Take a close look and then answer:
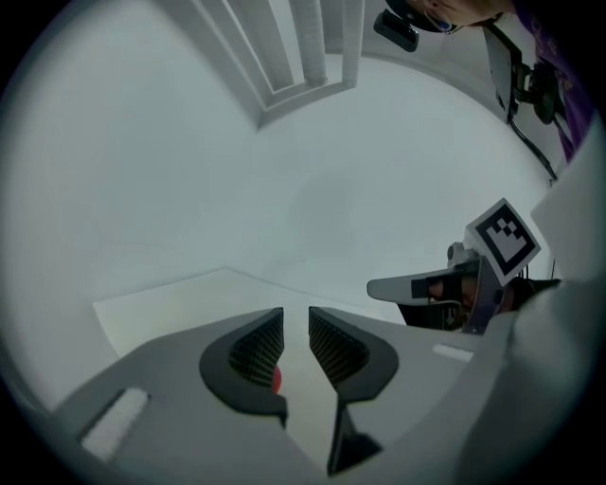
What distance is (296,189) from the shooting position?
66.7cm

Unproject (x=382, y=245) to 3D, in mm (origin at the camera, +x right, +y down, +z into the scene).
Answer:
(359, 20, 606)

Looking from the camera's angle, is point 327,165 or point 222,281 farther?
point 327,165

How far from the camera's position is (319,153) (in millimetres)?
650

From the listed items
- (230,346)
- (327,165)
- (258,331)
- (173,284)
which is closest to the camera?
(230,346)

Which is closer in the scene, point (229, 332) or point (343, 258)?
point (229, 332)

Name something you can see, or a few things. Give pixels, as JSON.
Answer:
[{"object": "apple", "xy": [277, 382]}]

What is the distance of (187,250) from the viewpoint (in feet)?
1.471

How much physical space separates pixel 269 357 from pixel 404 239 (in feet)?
2.339

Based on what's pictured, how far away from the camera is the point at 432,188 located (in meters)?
0.559

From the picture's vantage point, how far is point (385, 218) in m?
0.602

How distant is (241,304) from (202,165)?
527 millimetres

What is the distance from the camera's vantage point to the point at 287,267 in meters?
0.674

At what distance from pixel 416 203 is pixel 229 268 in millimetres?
1012

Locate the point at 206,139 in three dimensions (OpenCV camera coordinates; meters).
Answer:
(-0.365, -0.385, 0.411)

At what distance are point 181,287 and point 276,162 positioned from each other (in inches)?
27.65

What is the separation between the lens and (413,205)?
57.8 centimetres

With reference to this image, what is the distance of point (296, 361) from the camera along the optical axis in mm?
262
